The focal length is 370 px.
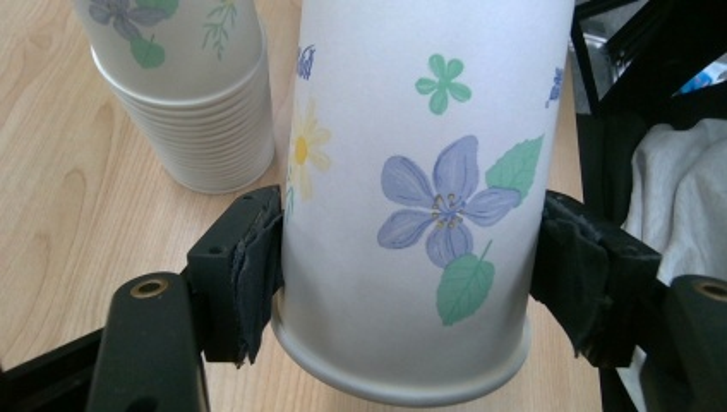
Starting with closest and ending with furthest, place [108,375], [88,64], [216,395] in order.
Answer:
[108,375] < [216,395] < [88,64]

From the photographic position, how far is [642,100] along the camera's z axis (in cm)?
38.4

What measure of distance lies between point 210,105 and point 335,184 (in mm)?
112

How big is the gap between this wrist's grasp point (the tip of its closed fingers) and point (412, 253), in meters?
0.043

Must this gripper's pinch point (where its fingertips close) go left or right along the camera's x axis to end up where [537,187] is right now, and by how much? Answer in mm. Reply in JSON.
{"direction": "right", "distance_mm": 25}

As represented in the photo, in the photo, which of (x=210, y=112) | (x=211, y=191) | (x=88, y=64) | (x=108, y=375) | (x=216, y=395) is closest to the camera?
(x=108, y=375)

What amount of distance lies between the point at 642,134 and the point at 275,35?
1.095ft

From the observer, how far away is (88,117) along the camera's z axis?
24.3 cm

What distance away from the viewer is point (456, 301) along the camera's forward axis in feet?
0.241

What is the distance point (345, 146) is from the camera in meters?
0.069

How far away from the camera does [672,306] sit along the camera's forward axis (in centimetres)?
6.2

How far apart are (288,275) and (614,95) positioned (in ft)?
1.420

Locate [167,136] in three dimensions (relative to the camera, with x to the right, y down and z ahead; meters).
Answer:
(-0.093, -0.033, 0.177)

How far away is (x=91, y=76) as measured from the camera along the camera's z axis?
0.833 ft

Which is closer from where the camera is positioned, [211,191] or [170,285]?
[170,285]

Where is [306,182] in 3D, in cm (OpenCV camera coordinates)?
(-1.2, -0.5, 7.6)

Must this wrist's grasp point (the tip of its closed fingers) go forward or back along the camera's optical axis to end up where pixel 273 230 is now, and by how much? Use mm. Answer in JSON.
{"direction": "back", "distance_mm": 26}

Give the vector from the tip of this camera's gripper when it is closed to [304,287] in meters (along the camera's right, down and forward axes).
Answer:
(-0.022, 0.010, -0.033)

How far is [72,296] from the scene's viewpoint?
0.204 metres

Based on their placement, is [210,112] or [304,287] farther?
[210,112]

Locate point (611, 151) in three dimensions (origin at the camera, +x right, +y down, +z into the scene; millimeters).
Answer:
(223, -49, 332)

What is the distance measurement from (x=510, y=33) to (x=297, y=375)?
0.203 meters

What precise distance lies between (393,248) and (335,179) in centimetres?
1.7

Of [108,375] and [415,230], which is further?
[415,230]

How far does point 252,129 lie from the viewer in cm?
19.8

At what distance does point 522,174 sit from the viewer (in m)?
0.070
